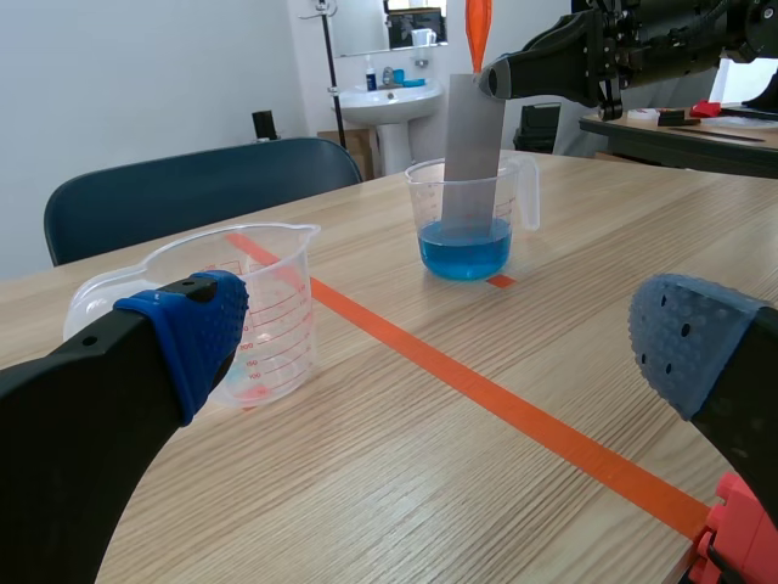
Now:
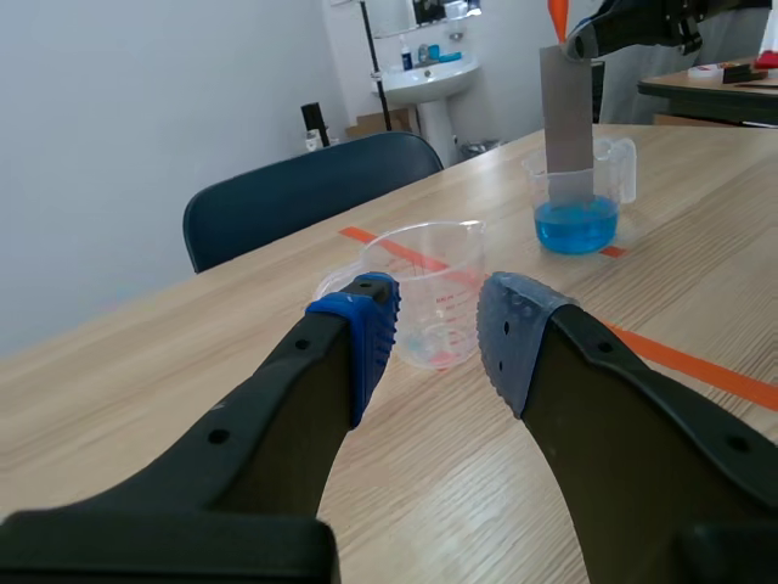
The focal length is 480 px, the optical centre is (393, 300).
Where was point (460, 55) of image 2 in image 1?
[423, 81]
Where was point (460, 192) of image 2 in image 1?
[369, 205]
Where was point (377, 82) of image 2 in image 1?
[334, 96]
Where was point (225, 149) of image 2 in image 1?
[170, 148]
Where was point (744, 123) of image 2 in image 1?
[675, 167]
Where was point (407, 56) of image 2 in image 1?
[372, 77]
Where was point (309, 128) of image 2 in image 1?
[259, 136]
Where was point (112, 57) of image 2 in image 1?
[47, 36]
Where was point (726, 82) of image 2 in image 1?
[660, 124]
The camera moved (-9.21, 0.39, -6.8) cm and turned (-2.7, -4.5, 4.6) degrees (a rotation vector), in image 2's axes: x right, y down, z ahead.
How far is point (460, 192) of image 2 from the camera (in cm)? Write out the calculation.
In image 1: (369, 205)
Lens distortion: small
Without the rotation = (369, 205) rotated by (2.7, 4.5, -4.6) degrees = (398, 182)
Parallax in x = 398 − 460 = -62 px
Pixels from centre = 398 − 393 = 5 px
Depth = (focal length × move right − pixels from centre × move ahead) ÷ parallax = (480 × (-9.21) − 5 × (-6.8)) ÷ (-62) = (-4420.8 − (-34)) ÷ (-62) = -4386.8 ÷ (-62) = 70.8 cm
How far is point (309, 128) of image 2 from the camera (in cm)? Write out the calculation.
In image 1: (259, 136)
Lens distortion: small
Without the rotation = (259, 136) rotated by (2.7, 4.5, -4.6) degrees = (283, 124)
Parallax in x = 283 − 309 = -26 px
Pixels from centre = 283 − 393 = -110 px
Depth = (focal length × move right − pixels from centre × move ahead) ÷ parallax = (480 × (-9.21) − (-110) × (-6.8)) ÷ (-26) = (-4420.8 − 748) ÷ (-26) = -5168.8 ÷ (-26) = 198.8 cm
